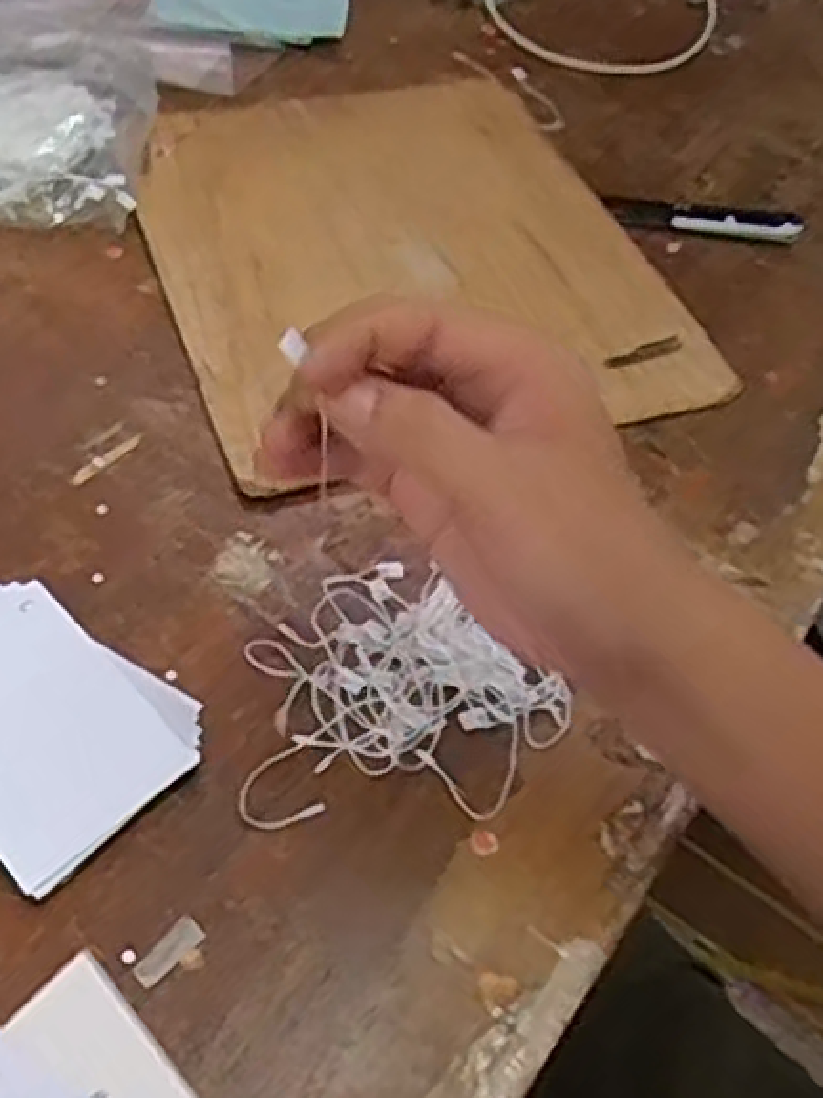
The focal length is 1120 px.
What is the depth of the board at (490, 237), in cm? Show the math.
Endpoints: (211, 428), (705, 328)
True span ≈ 25.8 cm
Apparent span = √((705 - 211)² + (428 - 328)²) = 504 px
Depth = focal length × true span / apparent span = 1120 × 25.8 / 504 = 57.3 cm
